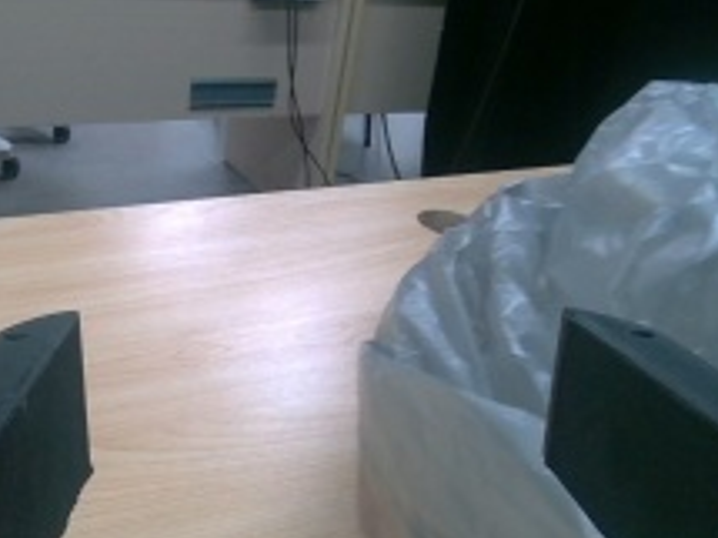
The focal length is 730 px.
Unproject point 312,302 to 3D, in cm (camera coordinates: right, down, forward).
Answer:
(-2.9, 2.0, 43.0)

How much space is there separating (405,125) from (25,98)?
41.77 inches

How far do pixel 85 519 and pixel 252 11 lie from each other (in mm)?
1402

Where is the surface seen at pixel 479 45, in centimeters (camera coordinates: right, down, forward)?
(22.1, -42.6, 147.1)

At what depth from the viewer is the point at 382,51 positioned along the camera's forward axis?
170.1 cm

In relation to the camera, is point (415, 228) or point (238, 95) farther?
point (238, 95)

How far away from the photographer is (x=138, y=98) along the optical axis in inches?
57.83

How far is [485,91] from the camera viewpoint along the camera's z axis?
4.782ft

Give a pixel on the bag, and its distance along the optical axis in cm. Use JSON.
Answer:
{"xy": [709, 252], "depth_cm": 16.0}

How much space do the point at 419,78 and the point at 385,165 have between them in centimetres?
33.0

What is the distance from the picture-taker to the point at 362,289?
0.455 metres

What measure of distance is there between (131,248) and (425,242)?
0.208 metres

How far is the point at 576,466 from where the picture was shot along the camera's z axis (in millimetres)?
99

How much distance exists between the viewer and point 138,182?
6.338ft

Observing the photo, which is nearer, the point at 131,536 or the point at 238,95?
the point at 131,536

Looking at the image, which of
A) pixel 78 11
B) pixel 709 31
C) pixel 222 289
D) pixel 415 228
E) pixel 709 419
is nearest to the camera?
pixel 709 419

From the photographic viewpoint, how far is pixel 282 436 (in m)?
0.318

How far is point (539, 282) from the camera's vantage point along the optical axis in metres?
0.192
